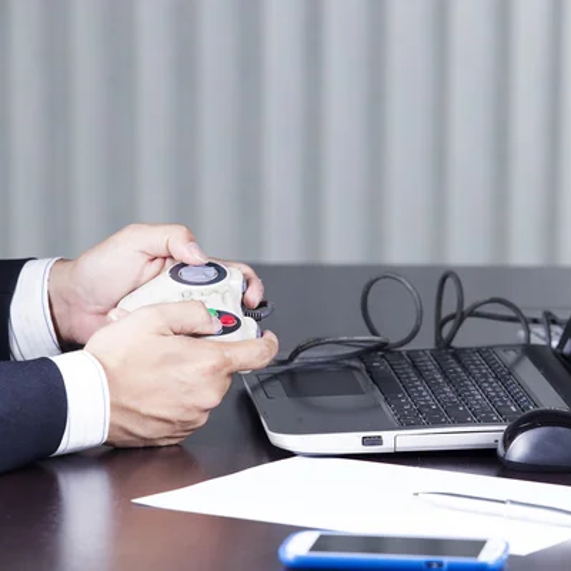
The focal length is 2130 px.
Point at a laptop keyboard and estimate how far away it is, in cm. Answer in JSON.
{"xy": [447, 386], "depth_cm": 162.7}
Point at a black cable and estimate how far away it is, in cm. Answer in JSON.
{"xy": [438, 336], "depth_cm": 183.6}
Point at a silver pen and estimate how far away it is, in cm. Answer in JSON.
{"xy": [507, 504], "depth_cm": 139.3}
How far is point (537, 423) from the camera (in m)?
1.483
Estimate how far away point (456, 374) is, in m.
1.666
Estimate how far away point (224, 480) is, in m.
1.466
